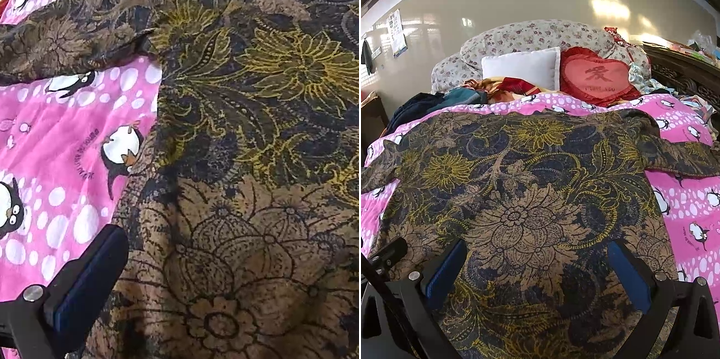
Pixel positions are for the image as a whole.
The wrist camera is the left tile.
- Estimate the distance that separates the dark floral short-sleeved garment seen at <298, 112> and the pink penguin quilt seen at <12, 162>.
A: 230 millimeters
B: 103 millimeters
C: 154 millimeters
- A: 230 millimeters
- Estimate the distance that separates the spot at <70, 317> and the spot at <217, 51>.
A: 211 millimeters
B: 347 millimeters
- A: 211 millimeters
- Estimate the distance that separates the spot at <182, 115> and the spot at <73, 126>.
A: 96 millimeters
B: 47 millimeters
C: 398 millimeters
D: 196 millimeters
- A: 96 millimeters
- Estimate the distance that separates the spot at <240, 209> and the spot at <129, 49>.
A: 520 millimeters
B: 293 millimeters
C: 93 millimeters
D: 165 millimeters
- D: 165 millimeters
